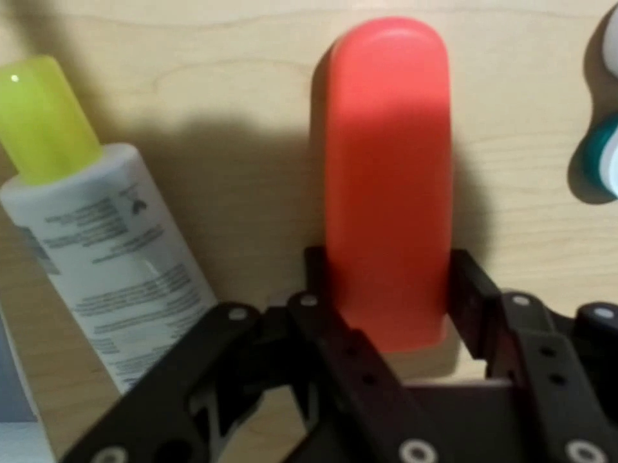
more distant of the yellow cap @ [40, 122] / the spot at [429, 426]: the yellow cap @ [40, 122]
the table @ [249, 38] camera depth: 13.9 centimetres
the white tube @ [111, 269] or the spot at [484, 209] in front: the white tube @ [111, 269]
real distance the spot at [89, 145] to the yellow cap @ [40, 122]: 1.3 centimetres
d_depth(the spot at [226, 261], the red bar @ [388, 166]): 2.7 centimetres
sensor-to-spot at [519, 216] distance: 17.0 centimetres
closer to viewer the spot at [80, 258] vs the spot at [539, 197]: the spot at [80, 258]
dist the table @ [249, 38] to the spot at [429, 426]: 11.5 centimetres
